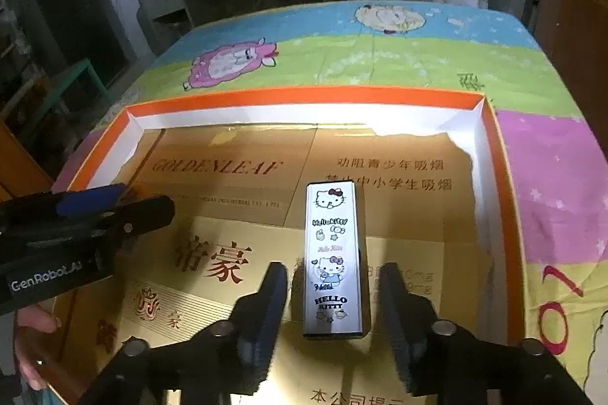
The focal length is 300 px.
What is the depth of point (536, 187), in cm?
16.1
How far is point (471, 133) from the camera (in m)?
0.18
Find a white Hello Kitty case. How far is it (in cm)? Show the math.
Pixel: (334, 249)
Endpoints: (303, 262), (362, 258)
Apparent size = sqrt((362 - 303)^2 + (262 - 258)^2) = 59 px
True size ≈ 2.7 cm
Distance = focal length * true size / apparent size = 300 * 2.7 / 59 = 13.7 cm
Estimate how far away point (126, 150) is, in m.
0.23
